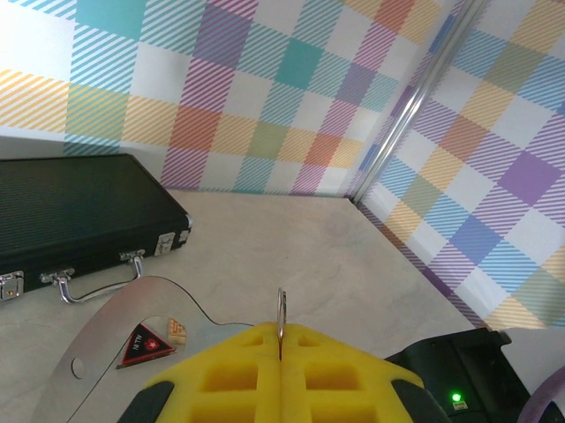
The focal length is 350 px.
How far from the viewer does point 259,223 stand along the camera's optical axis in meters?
0.729

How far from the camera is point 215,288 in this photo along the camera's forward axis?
531mm

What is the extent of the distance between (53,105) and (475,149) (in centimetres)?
86.8

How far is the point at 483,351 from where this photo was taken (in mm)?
212

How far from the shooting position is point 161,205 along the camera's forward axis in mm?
532

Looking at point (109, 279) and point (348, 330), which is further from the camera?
point (348, 330)

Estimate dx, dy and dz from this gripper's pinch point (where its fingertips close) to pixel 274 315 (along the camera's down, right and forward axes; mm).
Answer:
(124, -5, 441)

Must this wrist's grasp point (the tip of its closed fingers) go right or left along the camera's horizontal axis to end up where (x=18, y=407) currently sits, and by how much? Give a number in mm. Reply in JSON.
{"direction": "left", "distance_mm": 238}

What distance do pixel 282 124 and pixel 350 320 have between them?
441 mm

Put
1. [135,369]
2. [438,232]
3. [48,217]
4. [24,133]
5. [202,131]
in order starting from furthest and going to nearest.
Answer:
[438,232]
[202,131]
[24,133]
[48,217]
[135,369]

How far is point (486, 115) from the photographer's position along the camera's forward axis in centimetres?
79.9

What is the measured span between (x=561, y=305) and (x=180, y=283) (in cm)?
73.5

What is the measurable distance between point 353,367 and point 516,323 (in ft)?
2.847

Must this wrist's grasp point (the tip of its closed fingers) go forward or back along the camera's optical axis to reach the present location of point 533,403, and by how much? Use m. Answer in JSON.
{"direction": "forward", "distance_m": 0.090}

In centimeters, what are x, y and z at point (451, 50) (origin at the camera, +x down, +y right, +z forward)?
(-39.9, 42.8, 84.4)

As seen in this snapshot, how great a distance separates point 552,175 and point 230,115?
0.666 meters

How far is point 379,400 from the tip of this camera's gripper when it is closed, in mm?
39

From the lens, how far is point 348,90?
2.661 feet

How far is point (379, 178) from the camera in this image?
1029mm

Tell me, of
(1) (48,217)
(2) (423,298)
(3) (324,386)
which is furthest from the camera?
(2) (423,298)

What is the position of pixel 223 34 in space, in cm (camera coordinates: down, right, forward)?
(-30.8, -9.3, 59.5)

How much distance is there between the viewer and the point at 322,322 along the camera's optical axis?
563 mm

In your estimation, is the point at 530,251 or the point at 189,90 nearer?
the point at 189,90

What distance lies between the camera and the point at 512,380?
0.640ft

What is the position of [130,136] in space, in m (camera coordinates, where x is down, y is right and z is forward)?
(-0.138, -0.266, 0.623)

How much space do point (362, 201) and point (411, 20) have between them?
50.1cm

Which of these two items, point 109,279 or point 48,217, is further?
point 109,279
